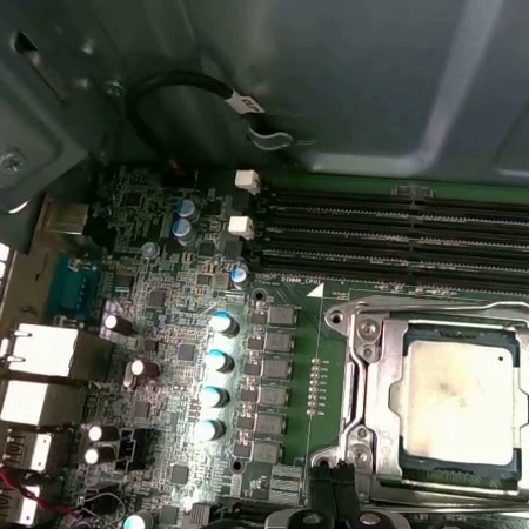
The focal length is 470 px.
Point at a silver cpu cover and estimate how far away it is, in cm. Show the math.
Pixel: (459, 388)
Endpoints: (456, 512), (466, 304)
Size in pixels = sqrt((466 - 456)**2 + (512 - 304)**2) = 208 px
True size ~ 7.5 cm
Depth = focal length * true size / size in pixels = 470 * 7.5 / 208 = 16.9 cm
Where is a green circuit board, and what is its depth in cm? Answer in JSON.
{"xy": [169, 293], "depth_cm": 19.4}
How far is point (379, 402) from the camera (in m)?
0.171
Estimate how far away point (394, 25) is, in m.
0.129
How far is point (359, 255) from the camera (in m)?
0.191
